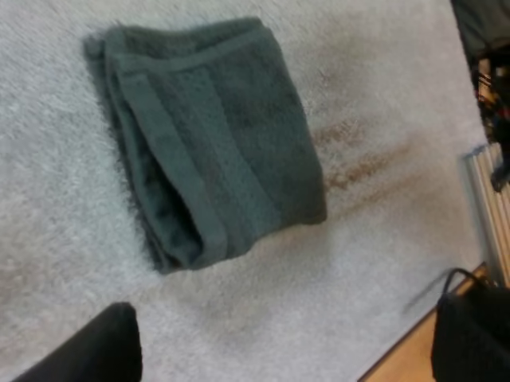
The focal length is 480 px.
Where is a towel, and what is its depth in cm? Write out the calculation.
Pixel: (202, 103)
Endpoints: (177, 33), (249, 248)
Span in pixels = sqrt((249 - 177)^2 + (248 - 33)^2) = 227 px
Real span ≈ 14.5 cm
Depth = focal length * real span / span in pixels = 480 * 14.5 / 227 = 30.7 cm
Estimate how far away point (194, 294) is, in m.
0.289
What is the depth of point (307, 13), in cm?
40.3
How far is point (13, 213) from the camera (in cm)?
23.0
